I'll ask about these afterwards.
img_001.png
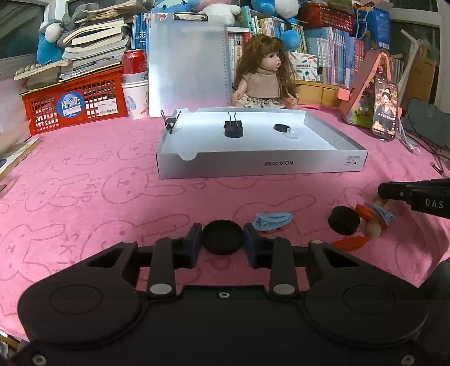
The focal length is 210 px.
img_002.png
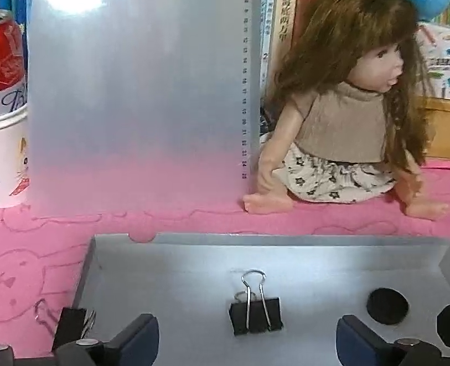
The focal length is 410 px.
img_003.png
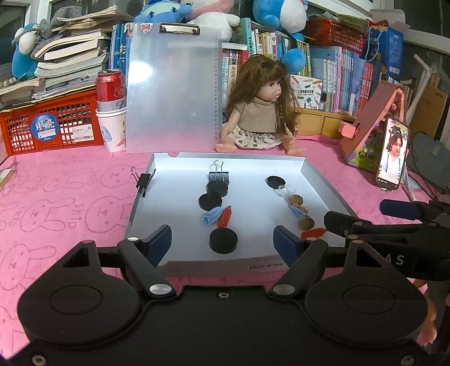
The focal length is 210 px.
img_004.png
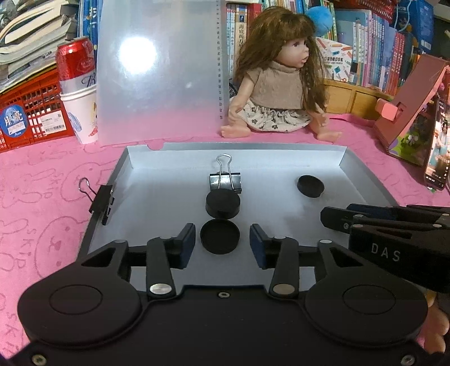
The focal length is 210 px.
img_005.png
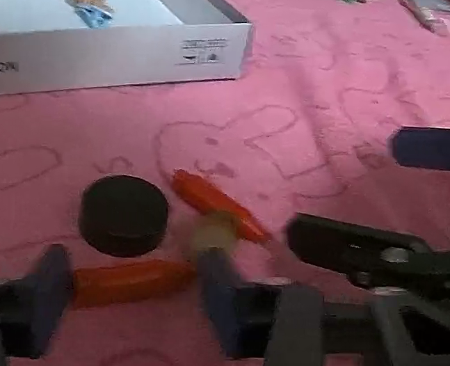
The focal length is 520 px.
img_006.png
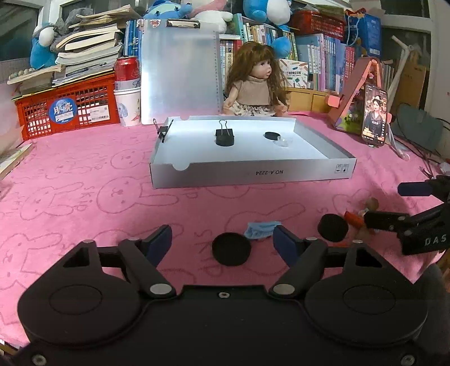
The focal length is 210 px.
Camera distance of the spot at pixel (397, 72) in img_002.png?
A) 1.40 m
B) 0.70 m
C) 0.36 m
C
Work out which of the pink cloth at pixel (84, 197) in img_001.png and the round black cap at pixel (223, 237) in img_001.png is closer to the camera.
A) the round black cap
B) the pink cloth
A
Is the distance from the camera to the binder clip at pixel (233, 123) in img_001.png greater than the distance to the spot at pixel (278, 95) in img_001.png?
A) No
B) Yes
A
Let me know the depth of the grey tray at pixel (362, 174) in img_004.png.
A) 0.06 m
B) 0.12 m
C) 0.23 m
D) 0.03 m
C
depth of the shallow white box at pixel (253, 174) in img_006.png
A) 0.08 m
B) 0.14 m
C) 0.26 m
C
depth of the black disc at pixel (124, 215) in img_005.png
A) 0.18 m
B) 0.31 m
A
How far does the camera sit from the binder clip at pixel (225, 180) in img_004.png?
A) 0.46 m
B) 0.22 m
B
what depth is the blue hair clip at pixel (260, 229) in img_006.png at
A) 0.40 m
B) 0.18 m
B
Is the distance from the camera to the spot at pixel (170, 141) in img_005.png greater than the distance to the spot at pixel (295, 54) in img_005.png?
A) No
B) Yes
A
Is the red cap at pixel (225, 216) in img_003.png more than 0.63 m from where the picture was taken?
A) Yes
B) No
B
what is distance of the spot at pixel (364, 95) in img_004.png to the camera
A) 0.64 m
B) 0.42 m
B
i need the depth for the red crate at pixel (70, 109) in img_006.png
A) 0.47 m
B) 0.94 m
A
